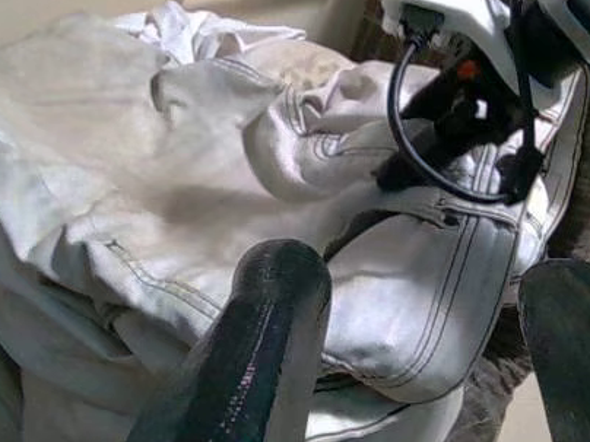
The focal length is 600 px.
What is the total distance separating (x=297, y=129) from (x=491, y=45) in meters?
0.170

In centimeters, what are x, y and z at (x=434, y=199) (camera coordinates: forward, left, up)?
(32.2, -7.7, 1.2)

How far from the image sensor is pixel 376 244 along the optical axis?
32.6 cm

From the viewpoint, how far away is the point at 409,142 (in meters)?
0.318

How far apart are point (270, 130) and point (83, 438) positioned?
22.5 centimetres

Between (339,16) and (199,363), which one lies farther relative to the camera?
(339,16)

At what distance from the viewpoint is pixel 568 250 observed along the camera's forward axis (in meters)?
0.512

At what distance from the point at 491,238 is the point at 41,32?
0.331 metres

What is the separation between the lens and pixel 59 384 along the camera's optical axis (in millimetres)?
355

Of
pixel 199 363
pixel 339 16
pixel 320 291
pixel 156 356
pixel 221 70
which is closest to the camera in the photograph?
pixel 199 363

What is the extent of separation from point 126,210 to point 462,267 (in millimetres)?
189

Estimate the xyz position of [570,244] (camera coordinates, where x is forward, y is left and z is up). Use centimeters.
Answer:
(49.8, -24.1, -2.1)

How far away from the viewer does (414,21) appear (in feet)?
0.960

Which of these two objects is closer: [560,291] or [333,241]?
[560,291]

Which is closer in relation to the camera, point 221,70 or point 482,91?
point 482,91

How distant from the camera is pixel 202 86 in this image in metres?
0.435

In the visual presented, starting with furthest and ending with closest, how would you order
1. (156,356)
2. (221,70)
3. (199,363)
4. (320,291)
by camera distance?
1. (221,70)
2. (156,356)
3. (320,291)
4. (199,363)

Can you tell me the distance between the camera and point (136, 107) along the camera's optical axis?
420 mm

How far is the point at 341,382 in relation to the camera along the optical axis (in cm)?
32.7

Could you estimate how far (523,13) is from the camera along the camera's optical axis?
293 millimetres

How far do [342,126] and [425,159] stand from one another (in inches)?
4.42

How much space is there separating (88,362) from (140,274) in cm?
6.9

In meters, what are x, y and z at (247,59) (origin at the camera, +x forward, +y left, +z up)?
(0.479, 0.037, 0.128)
